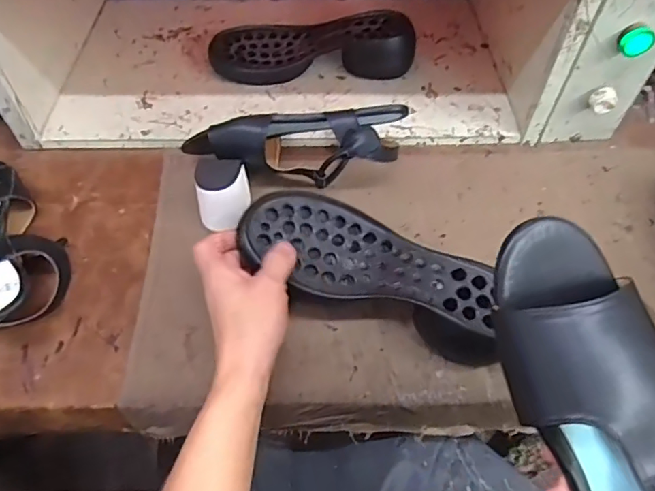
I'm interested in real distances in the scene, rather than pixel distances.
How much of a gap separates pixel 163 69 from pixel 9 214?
275mm

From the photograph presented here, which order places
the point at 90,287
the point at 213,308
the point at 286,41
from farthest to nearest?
the point at 286,41, the point at 90,287, the point at 213,308

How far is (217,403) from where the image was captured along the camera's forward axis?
36.2 centimetres

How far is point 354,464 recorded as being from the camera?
528mm

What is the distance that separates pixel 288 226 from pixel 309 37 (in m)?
0.329

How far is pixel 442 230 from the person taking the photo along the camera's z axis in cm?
54.2

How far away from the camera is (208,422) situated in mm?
356

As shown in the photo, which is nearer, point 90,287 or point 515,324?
point 515,324

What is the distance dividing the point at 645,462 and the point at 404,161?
40.2 centimetres

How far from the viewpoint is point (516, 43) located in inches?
24.16

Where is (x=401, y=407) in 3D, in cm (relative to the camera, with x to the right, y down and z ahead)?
(6.3, 13.7, 44.6)

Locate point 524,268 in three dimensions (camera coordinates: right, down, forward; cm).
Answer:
(10.4, 1.2, 27.7)

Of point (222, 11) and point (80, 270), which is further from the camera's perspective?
point (222, 11)

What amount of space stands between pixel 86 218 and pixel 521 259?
44.6 cm

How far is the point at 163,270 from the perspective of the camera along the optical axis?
0.511m

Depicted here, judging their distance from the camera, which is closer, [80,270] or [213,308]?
[213,308]

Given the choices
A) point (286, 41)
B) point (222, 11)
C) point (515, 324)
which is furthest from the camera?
point (222, 11)

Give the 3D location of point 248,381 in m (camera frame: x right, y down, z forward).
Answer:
(-0.056, 0.096, 0.372)

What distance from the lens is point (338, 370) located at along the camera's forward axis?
1.487ft

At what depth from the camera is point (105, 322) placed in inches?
18.84

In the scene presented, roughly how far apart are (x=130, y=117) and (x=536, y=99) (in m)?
0.465

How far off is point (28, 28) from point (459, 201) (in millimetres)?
509

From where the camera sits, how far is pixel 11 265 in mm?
450
